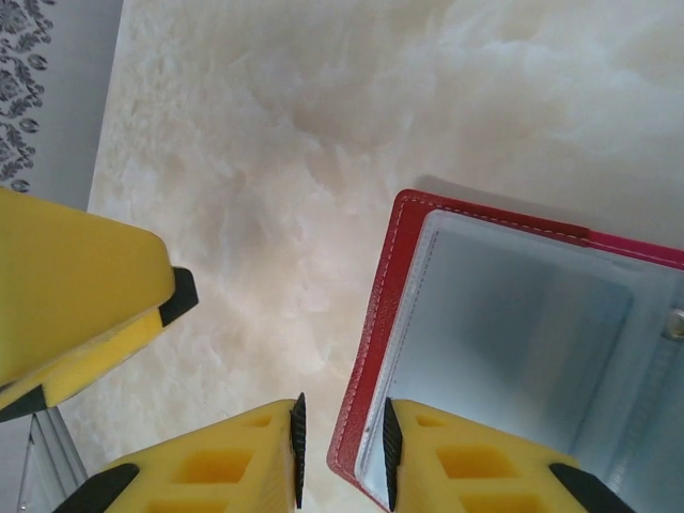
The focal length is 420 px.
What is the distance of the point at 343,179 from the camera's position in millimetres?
169

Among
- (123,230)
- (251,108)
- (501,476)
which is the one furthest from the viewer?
(251,108)

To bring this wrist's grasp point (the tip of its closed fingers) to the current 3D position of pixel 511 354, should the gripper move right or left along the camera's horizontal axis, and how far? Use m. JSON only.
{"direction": "right", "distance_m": 0.044}

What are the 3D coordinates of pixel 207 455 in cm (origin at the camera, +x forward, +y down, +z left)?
(7.0, 3.3, 2.3)

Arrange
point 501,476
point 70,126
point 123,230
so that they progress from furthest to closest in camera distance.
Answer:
point 70,126
point 123,230
point 501,476

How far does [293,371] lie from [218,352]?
61 millimetres

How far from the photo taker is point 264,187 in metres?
0.205

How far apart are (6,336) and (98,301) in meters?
0.016

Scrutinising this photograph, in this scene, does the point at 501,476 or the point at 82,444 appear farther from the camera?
the point at 82,444

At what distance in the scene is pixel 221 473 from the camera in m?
0.072

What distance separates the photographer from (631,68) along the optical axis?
0.104 m

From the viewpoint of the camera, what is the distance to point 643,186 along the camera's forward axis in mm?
101

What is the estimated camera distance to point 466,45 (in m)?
0.135

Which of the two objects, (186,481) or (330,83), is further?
(330,83)

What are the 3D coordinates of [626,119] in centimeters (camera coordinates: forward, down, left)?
(10.4, -3.5, -7.1)

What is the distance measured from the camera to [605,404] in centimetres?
9.5

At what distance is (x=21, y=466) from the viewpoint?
485 mm

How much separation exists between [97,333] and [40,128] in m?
0.438

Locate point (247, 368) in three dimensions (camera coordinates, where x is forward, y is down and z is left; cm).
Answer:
(20.5, 5.2, 4.6)

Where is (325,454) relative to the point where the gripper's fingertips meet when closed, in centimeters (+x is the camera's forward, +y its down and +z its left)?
(7.3, 4.2, 0.7)

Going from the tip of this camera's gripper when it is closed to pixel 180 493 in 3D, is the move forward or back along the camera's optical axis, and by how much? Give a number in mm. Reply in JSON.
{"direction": "back", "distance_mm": 36}

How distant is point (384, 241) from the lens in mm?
153

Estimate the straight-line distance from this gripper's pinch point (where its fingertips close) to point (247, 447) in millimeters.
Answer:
29

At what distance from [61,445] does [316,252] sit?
1.285 ft

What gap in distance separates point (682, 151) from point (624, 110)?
1.7cm

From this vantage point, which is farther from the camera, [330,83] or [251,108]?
[251,108]

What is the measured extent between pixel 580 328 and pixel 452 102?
81 millimetres
